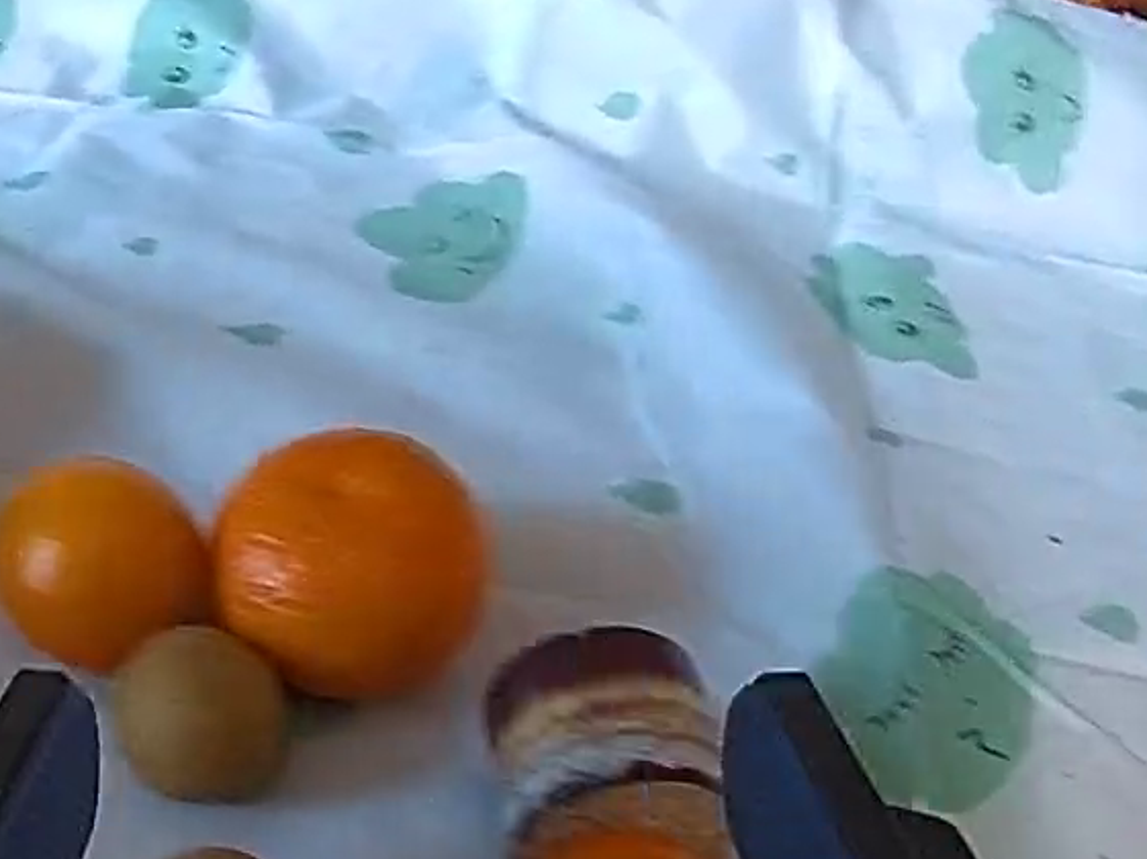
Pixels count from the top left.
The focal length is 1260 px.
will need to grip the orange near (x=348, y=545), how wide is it Approximately 43 mm
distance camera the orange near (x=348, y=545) Approximately 195 mm
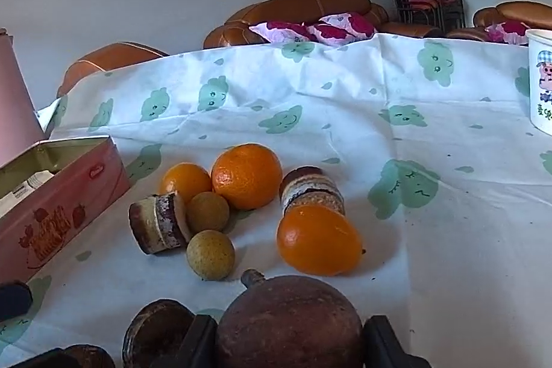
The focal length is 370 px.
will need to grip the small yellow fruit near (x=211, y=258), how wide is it Approximately 26 mm
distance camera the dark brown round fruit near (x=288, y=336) Approximately 96 mm
